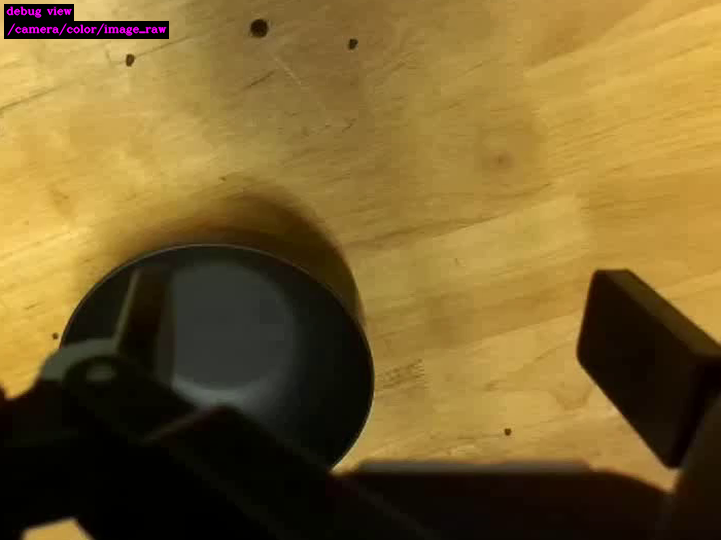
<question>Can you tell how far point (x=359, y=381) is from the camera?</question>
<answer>In this image, the depth of point (x=359, y=381) is roughly 421 mm.</answer>
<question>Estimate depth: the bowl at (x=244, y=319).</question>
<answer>The bowl at (x=244, y=319) sits 450 mm from the camera.</answer>
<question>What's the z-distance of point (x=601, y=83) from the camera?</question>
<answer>As far as I can tell, point (x=601, y=83) is 417 mm from the camera.</answer>
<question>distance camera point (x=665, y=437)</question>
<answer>Point (x=665, y=437) is at a depth of 142 mm.</answer>
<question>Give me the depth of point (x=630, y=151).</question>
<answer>In this image, the depth of point (x=630, y=151) is roughly 434 mm.</answer>
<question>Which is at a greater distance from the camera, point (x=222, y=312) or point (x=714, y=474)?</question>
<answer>Of point (x=222, y=312) and point (x=714, y=474), the camera is farther from point (x=222, y=312).</answer>
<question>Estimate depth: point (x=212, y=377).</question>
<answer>Point (x=212, y=377) appears at a camera distance of 464 mm.</answer>
